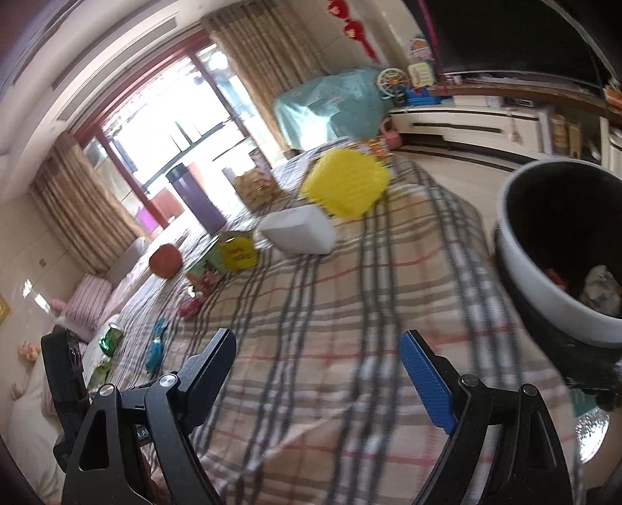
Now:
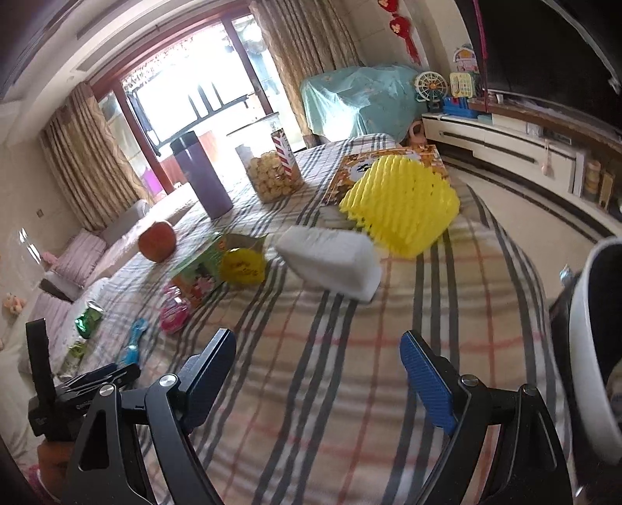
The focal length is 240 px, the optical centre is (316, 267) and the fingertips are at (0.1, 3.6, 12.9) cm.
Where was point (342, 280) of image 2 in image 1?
[308, 241]
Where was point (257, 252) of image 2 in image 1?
[248, 239]
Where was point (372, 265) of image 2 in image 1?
[327, 226]
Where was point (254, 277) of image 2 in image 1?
[249, 259]
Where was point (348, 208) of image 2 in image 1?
[306, 192]
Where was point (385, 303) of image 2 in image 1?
[340, 250]
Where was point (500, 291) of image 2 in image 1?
[425, 221]
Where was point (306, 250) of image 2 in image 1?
[278, 225]
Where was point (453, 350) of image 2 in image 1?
[391, 266]
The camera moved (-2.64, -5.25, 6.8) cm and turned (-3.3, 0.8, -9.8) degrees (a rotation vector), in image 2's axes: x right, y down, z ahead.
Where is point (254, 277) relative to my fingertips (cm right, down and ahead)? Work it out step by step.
Same point in image 1: (249, 259)
Lens distortion: small
With the camera's turn undone = (249, 259) rotated by (3.3, -0.8, 9.8) degrees = (249, 233)
Shift in y = 233 - 277 = -44 px
Pixels from centre = 233 - 267 = -34 px
Depth = (focal length × move down - pixels from centre × move ahead) / shift = (240 × (-5.25) - (-34) × 6.8) / (-44) = (-1260 - (-231.2)) / (-44) = -1028.8 / (-44) = 23.4 cm
Right of the camera = (x - centre x) × depth / focal length = (254 - 316) × 23.4 / 240 = -6.0 cm
Down from the camera = (y - centre y) × depth / focal length = (277 - 267) × 23.4 / 240 = 1.0 cm
Offset = (right, down, depth) - fingertips = (-6.0, 1.0, 23.4) - (0.1, 3.6, 12.9) = (-6.1, -2.6, 10.5) cm
Between the fingers? no
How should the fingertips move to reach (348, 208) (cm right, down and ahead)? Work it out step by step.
Same point in image 1: (306, 192)
Lens distortion: small
With the camera's turn undone = (306, 192) rotated by (3.3, -0.8, 9.8) degrees = (317, 176)
Shift in y = 176 - 208 = -32 px
Pixels from centre = 176 - 267 = -91 px
Depth = (focal length × move down - pixels from centre × move ahead) / shift = (240 × (-5.25) - (-91) × 6.8) / (-32) = (-1260 - (-618.8)) / (-32) = -641.2 / (-32) = 20.0 cm
Right of the camera ≈ 2.8 cm
Down from the camera ≈ -5.1 cm
Offset = (right, down, depth) - fingertips = (2.8, -5.1, 20.0) - (0.1, 3.6, 12.9) = (2.7, -8.7, 7.1) cm
Between the fingers? no
